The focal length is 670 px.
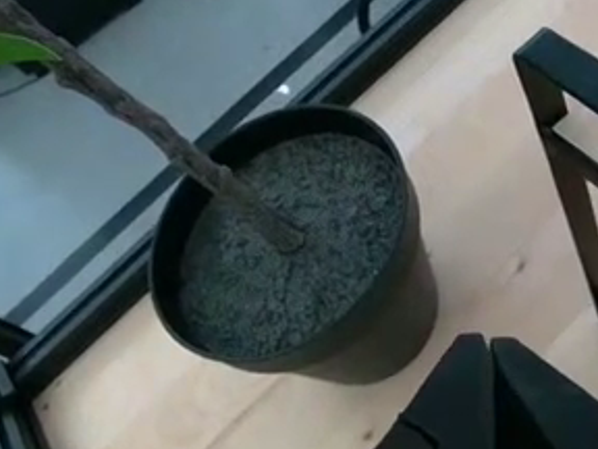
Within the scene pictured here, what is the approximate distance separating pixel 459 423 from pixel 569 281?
0.260 metres

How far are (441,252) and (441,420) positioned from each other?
28.3 centimetres

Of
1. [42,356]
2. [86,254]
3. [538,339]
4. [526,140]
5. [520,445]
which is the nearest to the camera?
[520,445]

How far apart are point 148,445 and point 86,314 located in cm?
9.6

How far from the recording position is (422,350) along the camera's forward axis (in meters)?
0.327

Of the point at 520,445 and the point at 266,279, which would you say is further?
the point at 266,279

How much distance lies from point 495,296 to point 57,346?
266 mm

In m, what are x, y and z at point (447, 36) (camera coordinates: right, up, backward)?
(0.095, 0.120, -0.423)

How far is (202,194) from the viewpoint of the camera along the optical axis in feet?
1.061

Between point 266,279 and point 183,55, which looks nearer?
point 266,279

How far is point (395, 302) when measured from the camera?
0.262 metres

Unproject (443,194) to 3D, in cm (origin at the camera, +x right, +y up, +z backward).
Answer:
(8.0, 1.7, -36.6)

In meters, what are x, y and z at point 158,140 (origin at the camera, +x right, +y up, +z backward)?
(-0.043, 0.027, -0.227)

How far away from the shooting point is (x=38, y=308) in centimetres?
189.8

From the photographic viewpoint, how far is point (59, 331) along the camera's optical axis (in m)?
0.440

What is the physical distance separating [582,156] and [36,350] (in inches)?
14.42

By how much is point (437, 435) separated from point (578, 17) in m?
0.374

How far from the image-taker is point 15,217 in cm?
214.8

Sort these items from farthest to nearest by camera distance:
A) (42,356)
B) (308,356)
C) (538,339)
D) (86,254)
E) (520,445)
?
1. (86,254)
2. (42,356)
3. (538,339)
4. (308,356)
5. (520,445)

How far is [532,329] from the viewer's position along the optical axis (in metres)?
0.303

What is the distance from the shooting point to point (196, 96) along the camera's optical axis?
6.528ft

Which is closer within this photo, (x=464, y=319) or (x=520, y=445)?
(x=520, y=445)

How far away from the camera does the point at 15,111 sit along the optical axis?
242.6 cm
